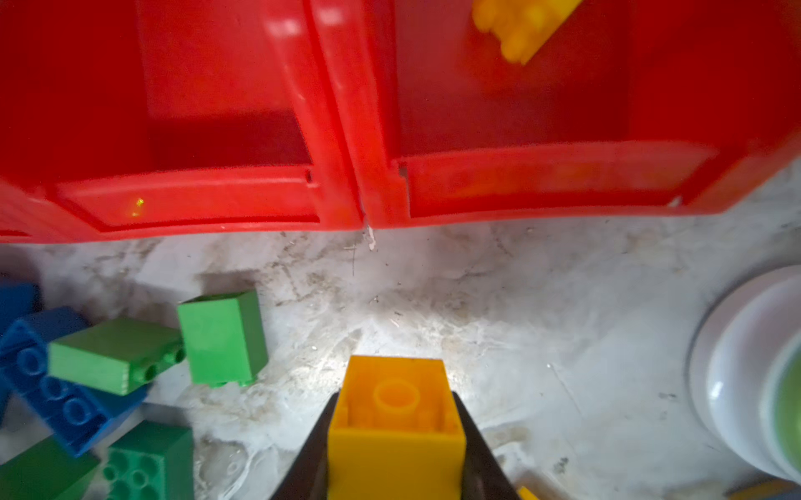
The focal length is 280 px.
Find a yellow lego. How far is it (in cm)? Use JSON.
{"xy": [396, 433], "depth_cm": 6.3}
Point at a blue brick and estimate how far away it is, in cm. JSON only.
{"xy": [81, 412], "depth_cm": 14.2}
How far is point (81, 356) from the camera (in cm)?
12.4
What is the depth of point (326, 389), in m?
0.15
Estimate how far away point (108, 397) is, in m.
0.14
